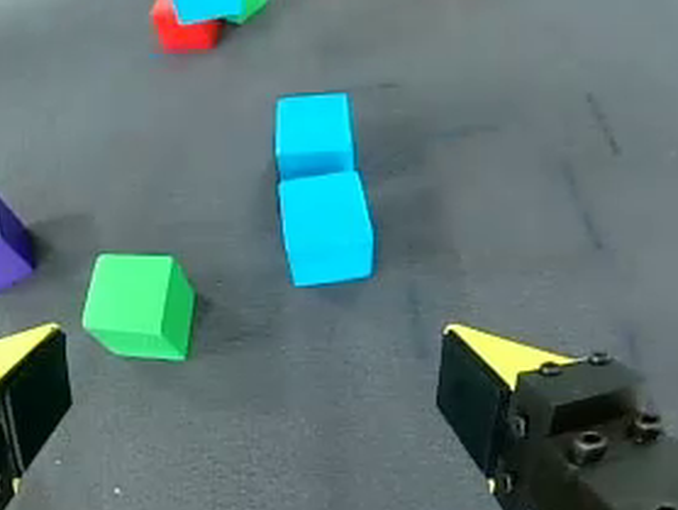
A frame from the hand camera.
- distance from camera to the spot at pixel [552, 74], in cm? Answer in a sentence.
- The estimated depth of the spot at pixel [552, 74] from the camera is 24.8 centimeters.
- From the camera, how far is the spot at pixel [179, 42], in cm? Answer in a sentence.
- In camera coordinates, the spot at pixel [179, 42] has a depth of 26.8 centimeters.
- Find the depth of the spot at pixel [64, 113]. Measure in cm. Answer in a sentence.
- Seen from the camera, the spot at pixel [64, 113] lies at a depth of 25.4 centimeters.
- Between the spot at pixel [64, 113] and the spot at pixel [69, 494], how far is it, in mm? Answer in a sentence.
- The actual distance between the spot at pixel [69, 494] and the spot at pixel [64, 113] is close to 205 millimeters.
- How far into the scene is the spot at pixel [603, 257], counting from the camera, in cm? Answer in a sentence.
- The range from the camera to the spot at pixel [603, 257] is 19.6 centimeters.
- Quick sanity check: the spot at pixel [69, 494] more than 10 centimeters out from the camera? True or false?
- True
